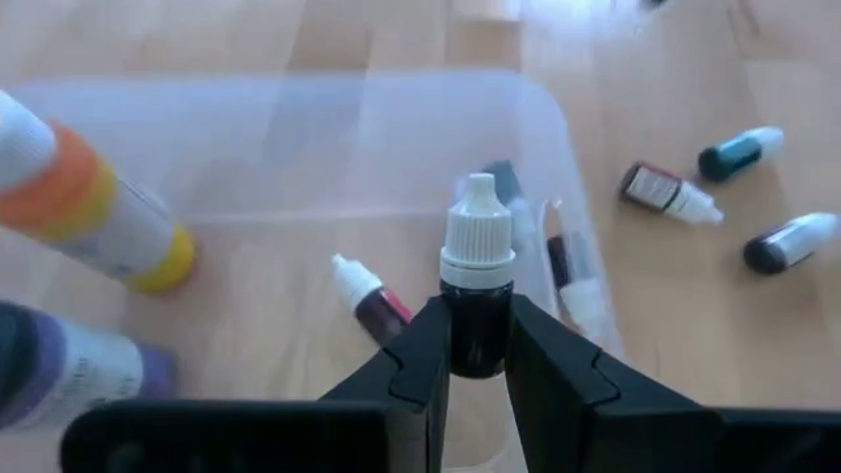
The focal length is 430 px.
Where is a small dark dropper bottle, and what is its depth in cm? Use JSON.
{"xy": [476, 315], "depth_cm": 9.3}
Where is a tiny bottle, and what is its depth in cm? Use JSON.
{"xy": [373, 301], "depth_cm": 17.5}
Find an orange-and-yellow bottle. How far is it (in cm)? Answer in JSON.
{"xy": [95, 217], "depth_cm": 14.2}
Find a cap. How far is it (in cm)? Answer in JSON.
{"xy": [476, 243], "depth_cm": 9.3}
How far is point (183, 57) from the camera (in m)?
0.251
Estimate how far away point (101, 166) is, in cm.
14.3
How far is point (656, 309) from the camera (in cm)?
19.7
